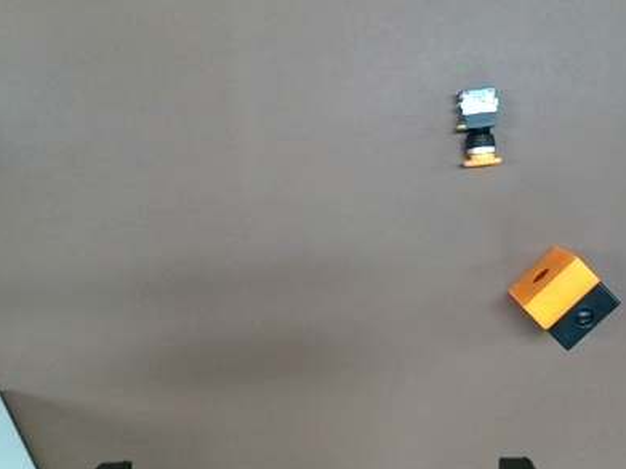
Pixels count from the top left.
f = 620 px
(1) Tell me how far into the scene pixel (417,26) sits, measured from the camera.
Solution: 0.630 metres
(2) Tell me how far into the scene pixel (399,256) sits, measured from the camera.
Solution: 0.664 metres
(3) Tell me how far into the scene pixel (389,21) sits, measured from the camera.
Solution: 0.633 metres
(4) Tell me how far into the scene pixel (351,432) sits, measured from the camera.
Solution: 0.697 metres
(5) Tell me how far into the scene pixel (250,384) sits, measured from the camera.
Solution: 0.700 metres
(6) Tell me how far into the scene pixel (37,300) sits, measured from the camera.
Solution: 0.709 metres
